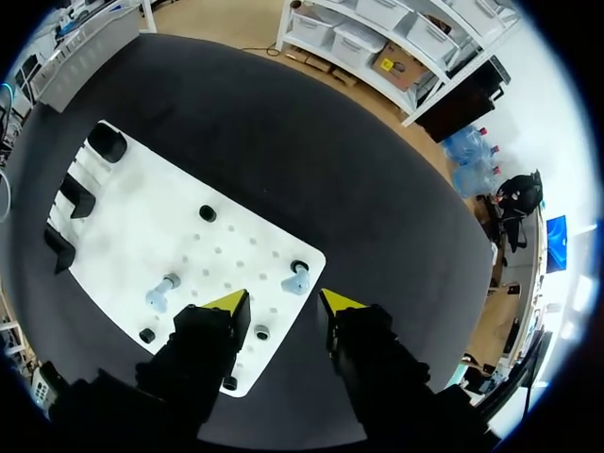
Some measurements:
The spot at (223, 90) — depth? Approximately 6.8 in.
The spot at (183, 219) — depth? Approximately 5.6 in.
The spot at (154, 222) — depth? Approximately 5.3 in.
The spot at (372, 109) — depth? Approximately 46.6 in.
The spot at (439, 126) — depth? Approximately 45.1 in.
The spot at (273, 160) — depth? Approximately 6.7 in.
